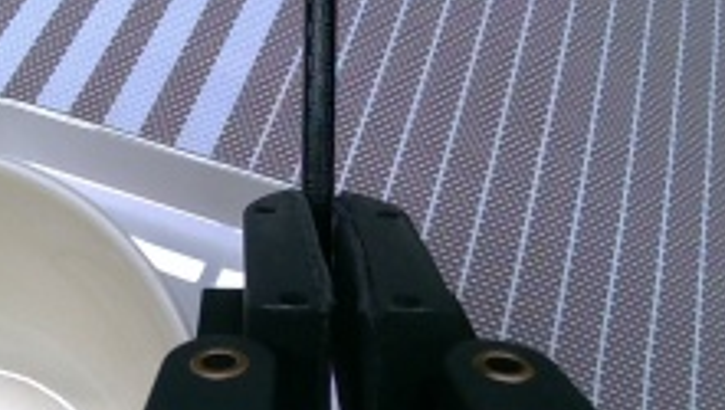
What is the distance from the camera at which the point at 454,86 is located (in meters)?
0.223

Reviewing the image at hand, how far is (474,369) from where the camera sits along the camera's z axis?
0.073 m

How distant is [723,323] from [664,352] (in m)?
0.022

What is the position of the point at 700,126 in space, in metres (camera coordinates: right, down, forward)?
(0.101, -0.024, 0.233)

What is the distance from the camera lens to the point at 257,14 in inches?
9.00

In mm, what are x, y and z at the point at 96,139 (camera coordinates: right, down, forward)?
(-70, -17, 180)

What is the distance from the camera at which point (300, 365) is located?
8.0 cm

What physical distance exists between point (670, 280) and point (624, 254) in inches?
0.55

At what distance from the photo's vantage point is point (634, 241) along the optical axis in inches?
8.18

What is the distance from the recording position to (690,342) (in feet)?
0.652

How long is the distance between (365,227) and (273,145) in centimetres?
11.1

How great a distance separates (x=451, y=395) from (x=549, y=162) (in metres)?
0.152

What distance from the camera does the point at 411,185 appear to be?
204 mm

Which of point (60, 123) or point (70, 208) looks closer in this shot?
point (70, 208)

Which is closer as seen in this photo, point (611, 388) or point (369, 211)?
point (369, 211)

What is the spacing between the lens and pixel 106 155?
0.183m

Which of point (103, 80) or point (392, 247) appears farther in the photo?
point (103, 80)

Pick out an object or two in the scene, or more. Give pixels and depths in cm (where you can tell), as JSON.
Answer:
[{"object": "white square plate", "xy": [109, 165], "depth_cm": 18.5}, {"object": "thin black chopstick", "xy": [323, 18]}, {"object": "striped placemat", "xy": [552, 83], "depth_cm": 22.8}]
